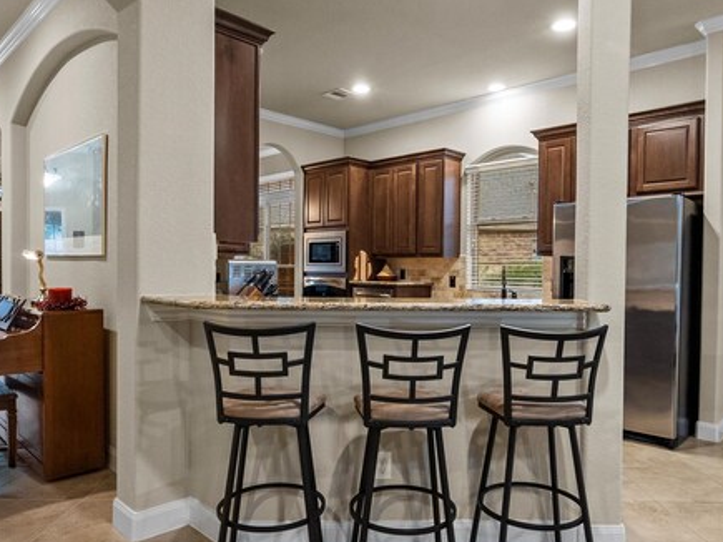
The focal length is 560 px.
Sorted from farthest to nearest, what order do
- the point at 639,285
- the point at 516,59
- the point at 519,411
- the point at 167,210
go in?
the point at 516,59
the point at 639,285
the point at 167,210
the point at 519,411

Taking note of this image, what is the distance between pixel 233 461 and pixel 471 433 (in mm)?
1039

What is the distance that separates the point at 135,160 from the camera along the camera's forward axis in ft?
8.53

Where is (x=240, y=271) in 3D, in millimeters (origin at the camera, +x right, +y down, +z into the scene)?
(-896, 9, 4198)

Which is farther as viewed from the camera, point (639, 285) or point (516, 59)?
point (516, 59)

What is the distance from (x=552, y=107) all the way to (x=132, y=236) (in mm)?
4268

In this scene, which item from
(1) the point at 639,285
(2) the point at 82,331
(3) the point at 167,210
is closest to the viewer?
(3) the point at 167,210

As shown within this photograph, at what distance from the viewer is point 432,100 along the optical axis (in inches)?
240

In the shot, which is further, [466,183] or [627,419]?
[466,183]

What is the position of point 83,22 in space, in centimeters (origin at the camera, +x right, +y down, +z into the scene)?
(-168, -150, 351)

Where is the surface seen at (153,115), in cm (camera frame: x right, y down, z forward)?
(-95, -71, 263)

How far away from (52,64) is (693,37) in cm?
479

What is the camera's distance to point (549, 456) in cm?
247

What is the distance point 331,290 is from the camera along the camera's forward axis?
21.5 ft

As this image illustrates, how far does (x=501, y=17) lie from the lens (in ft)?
13.4

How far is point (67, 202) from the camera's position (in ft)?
12.8

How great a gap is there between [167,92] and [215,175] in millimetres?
606

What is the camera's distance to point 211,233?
9.32 ft

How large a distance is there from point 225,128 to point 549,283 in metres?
3.52

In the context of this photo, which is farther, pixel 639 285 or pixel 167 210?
pixel 639 285

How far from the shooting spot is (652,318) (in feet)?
13.2

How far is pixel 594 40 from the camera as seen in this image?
248cm

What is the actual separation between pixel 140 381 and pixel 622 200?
2353mm
